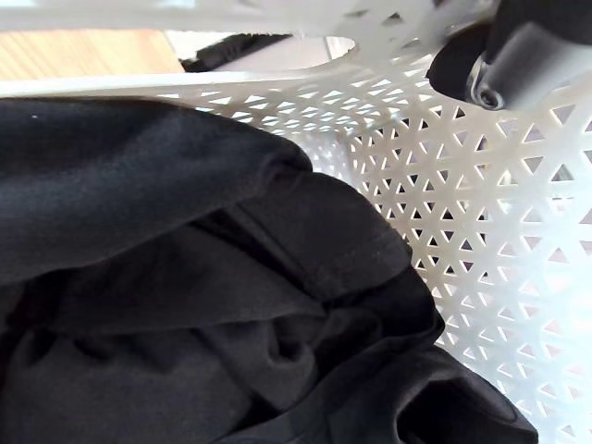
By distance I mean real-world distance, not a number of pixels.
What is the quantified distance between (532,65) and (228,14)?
0.050 m

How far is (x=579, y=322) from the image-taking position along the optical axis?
11.4 cm

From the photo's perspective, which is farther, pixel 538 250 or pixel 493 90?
pixel 538 250

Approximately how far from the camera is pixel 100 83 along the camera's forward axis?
1.91 inches

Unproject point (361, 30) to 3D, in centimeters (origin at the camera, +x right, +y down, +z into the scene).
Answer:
(1.2, -4.3, 6.0)

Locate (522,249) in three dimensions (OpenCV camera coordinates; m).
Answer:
(0.081, 0.007, 0.105)

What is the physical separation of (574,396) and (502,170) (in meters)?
0.107

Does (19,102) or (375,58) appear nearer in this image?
(19,102)

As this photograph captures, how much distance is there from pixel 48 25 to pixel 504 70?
68 mm

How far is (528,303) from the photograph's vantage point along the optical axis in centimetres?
10.9

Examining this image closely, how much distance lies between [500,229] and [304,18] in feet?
0.345

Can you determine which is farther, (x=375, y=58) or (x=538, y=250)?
(x=538, y=250)

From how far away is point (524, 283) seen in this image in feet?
0.357

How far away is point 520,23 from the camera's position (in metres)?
0.041

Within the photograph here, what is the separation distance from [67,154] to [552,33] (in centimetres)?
7.4

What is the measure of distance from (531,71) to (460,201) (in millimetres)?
94

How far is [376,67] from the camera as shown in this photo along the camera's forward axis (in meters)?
0.070

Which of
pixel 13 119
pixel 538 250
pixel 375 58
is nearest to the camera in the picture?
pixel 13 119

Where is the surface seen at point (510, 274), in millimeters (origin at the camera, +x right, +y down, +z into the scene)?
(84, 18, 114)

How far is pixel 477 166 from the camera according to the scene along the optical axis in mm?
116

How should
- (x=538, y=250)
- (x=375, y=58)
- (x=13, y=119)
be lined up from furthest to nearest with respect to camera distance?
(x=538, y=250)
(x=375, y=58)
(x=13, y=119)

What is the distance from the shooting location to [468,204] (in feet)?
0.417

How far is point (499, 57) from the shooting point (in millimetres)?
44
